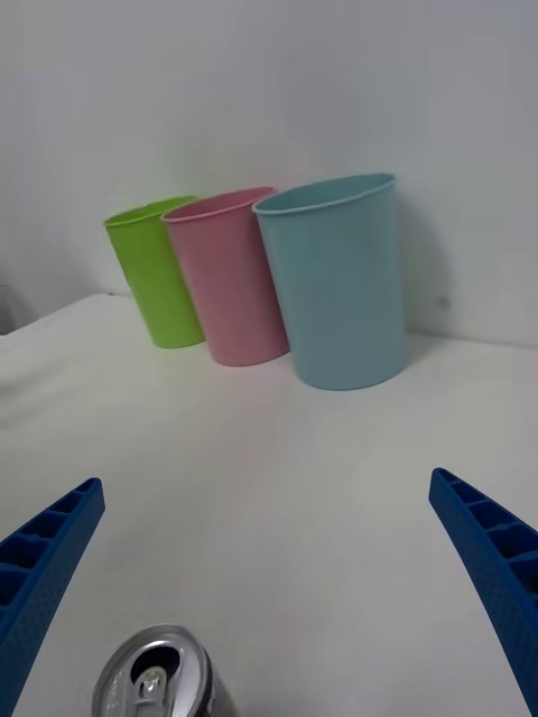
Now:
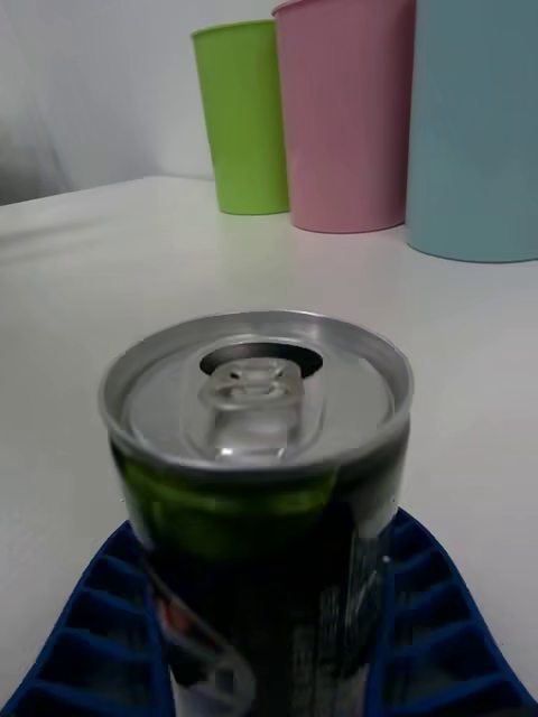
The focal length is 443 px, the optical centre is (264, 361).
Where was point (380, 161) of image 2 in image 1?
[264, 313]
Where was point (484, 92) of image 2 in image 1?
[312, 290]
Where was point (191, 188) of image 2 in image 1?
[128, 312]
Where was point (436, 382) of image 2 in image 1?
[295, 526]
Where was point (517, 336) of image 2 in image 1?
[353, 472]
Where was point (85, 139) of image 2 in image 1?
[27, 263]
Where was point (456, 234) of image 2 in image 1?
[322, 374]
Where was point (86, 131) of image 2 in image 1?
[27, 257]
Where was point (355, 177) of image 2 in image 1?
[248, 327]
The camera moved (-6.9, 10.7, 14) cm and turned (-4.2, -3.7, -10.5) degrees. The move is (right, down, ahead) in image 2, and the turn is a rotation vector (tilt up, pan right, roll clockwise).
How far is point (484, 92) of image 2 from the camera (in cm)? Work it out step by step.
Match in image 1: (312, 290)
Lens distortion: too large to triangulate
Depth ~ 33.2 cm
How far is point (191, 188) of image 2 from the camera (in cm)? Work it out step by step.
Match in image 1: (128, 312)
Lens distortion: small
Corrected for the turn = (128, 312) rotated by (4.2, 3.7, 10.5) degrees = (171, 259)
Parallax in y = 259 - 188 = 71 px
Pixels from centre = 259 - 361 = -102 px
Depth = (focal length * move down - pixels from centre * move ahead) / parallax = (443 * 10.7 - (-102) * 14) / 71 = (4740.1 - (-1428)) / 71 = 6168.1 / 71 = 86.9 cm
